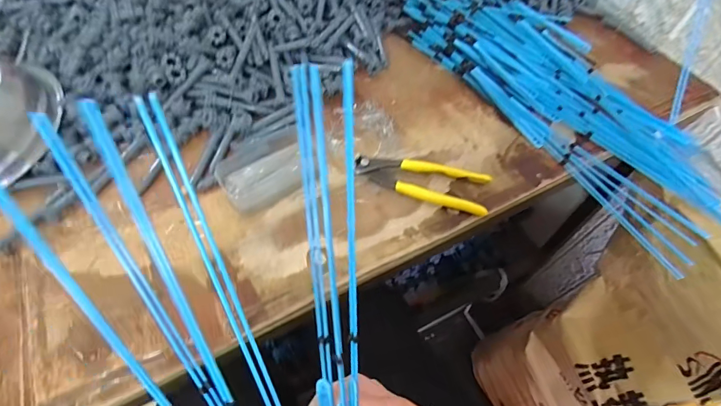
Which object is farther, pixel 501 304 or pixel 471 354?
pixel 501 304

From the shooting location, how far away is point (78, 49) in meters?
0.506

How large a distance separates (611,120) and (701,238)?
0.569 ft

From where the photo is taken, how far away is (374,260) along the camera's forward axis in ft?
1.354

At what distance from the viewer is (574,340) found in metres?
0.667

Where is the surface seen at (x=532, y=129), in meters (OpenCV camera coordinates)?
(0.230, -0.099, 0.516)

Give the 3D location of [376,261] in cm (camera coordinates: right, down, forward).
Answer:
(1.7, 6.2, 41.3)

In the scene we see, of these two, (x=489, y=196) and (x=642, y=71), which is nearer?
(x=489, y=196)

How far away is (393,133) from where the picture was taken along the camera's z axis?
0.521 metres

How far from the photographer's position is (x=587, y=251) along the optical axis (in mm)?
954

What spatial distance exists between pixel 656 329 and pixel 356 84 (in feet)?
1.891

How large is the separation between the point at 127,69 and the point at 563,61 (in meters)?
0.610

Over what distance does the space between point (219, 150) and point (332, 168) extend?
0.141m

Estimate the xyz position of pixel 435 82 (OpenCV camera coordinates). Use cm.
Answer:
(11.1, -17.9, 57.3)

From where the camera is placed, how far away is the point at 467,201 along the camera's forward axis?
0.446m

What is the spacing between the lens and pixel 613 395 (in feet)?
1.977

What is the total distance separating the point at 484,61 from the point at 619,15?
331mm

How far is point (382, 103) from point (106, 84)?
36.3 centimetres

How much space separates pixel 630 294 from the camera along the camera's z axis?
24.99 inches

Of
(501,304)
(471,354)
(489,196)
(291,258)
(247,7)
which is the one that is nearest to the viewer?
(291,258)

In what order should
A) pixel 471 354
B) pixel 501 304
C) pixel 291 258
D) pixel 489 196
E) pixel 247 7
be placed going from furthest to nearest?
pixel 501 304
pixel 471 354
pixel 247 7
pixel 489 196
pixel 291 258

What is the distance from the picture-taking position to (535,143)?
20.20 inches

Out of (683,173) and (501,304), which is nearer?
(683,173)
